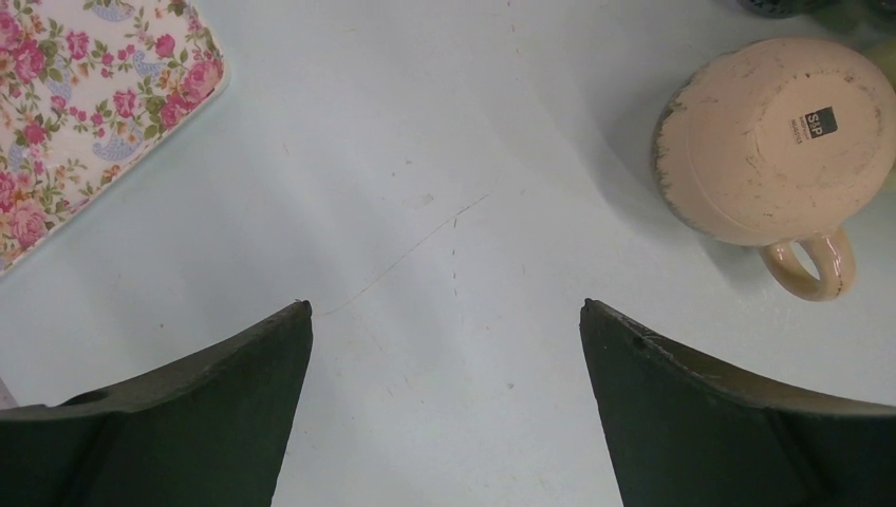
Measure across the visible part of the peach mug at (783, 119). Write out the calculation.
Actual span ≈ 9.2 cm
Edge pixels: (741, 245), (811, 38)
Span in pixels = √((811 - 741)² + (245 - 38)²) = 219 px
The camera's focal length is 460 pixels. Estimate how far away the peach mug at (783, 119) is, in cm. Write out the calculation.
Depth = focal length · actual span / span in pixels = 460 · 9.2 / 219 = 19.3 cm
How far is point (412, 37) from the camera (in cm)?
29.2
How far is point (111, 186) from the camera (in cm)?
32.5
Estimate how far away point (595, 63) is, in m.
0.28
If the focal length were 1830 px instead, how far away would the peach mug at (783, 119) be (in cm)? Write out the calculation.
Depth = focal length · actual span / span in pixels = 1830 · 9.2 / 219 = 76.9 cm
